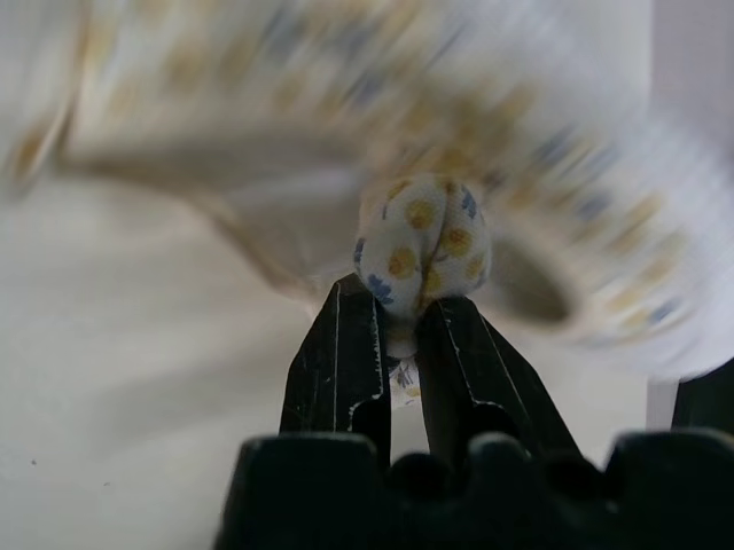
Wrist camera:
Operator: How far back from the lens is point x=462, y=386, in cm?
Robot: 6.7 cm
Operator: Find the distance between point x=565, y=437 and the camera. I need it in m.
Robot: 0.061 m
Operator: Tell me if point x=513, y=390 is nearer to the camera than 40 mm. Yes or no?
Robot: no
